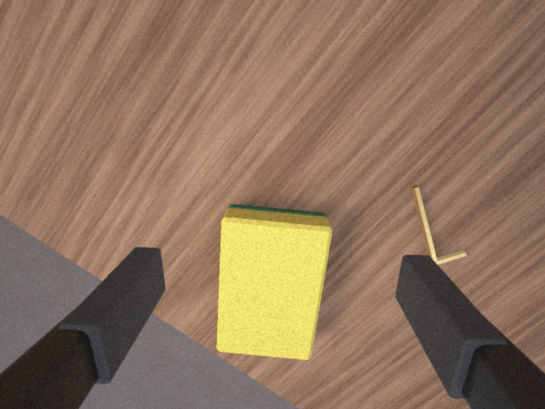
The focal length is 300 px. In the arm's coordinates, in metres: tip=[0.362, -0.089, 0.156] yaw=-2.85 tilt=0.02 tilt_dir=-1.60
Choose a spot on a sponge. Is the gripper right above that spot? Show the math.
Sponge: at (271, 280)
Going straight down, the gripper lands at: (280, 191)
Offset right in the image ≈ -0.004 m
Offset up in the image ≈ -0.045 m
Image right, in the arm's axes = (cos(yaw), sin(yaw)) = (cos(-2.85), sin(-2.85)) = (-0.958, -0.287)
Image up, in the arm's axes = (-sin(yaw), cos(yaw)) = (0.287, -0.958)
Move = offset right × image right + offset up × image up = -0.004 × (-0.958, -0.287) + (-0.045) × (0.287, -0.958) = (-0.009, 0.044) m
New position = tip + move = (0.362, -0.089) + (-0.009, 0.044) = (0.353, -0.045) m
Length of the move = √((-0.009)² + 0.044²) = 0.045 m
Lined up (within 0.02 m)? 0.045 ≥ 0.02, so no
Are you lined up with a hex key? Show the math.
Hex key: at (427, 231)
Going straight down, the gripper lands at: (280, 191)
Offset right in the image ≈ 0.088 m
Offset up in the image ≈ -0.021 m
Image right, in the arm's axes = (cos(yaw), sin(yaw)) = (cos(-2.85), sin(-2.85)) = (-0.958, -0.287)
Image up, in the arm's axes = (-sin(yaw), cos(yaw)) = (0.287, -0.958)
Move = offset right × image right + offset up × image up = 0.088 × (-0.958, -0.287) + (-0.021) × (0.287, -0.958) = (-0.090, -0.005) m
New position = tip + move = (0.362, -0.089) + (-0.090, -0.005) = (0.272, -0.094) m
Length of the move = √((-0.090)² + (-0.005)²) = 0.090 m
Lined up (within 0.02 m)? 0.090 ≥ 0.02, so no
